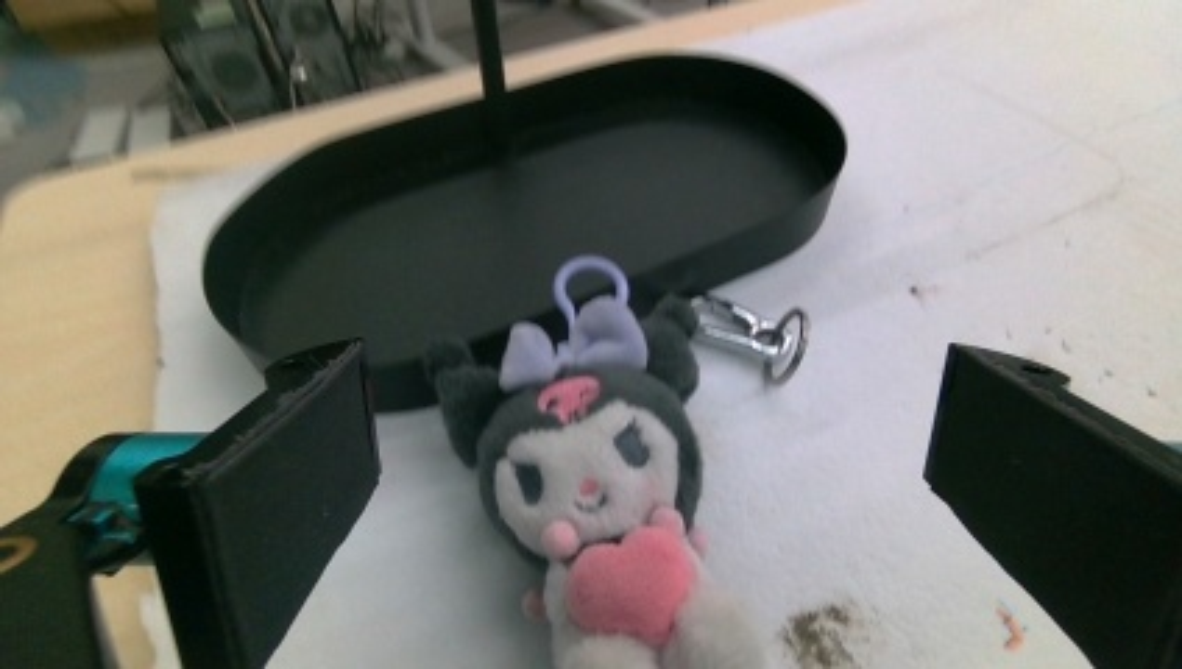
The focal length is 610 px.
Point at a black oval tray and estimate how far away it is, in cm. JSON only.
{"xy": [653, 160], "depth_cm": 32.7}
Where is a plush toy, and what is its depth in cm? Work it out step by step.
Position in the image: (567, 425)
Endpoints: (484, 499), (698, 456)
Size in the image = sqrt((698 - 484)^2 + (499 - 456)^2) = 218 px
Real size: about 5.9 cm
Depth = focal length * real size / size in the image = 610 * 5.9 / 218 = 16.5 cm
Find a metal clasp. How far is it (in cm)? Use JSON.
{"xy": [762, 338], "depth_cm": 24.6}
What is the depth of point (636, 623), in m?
0.131
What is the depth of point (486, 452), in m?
0.169
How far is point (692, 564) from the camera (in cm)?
14.1
